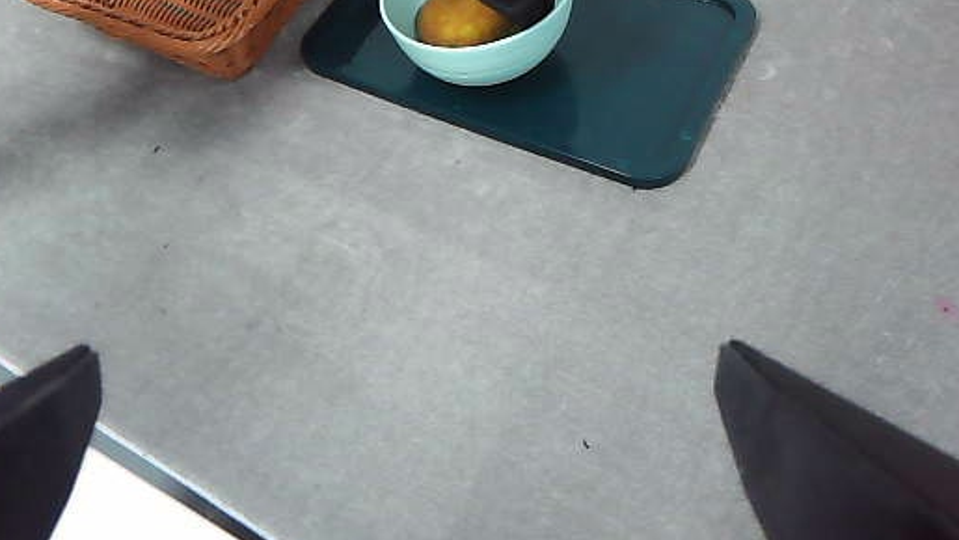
Say whether the bowl at [496, 60] is less than 30 cm from the pincer tips. Answer: nope
what's the side-to-side gap from the fingers to the yellowish fruit at [459, 12]
I need it in cm. Count left as positive. Answer: -3.1
Report the distance the yellowish fruit at [459, 12] lies ahead of the fingertips along the gripper's heading. I need it in cm. Answer: 40.6
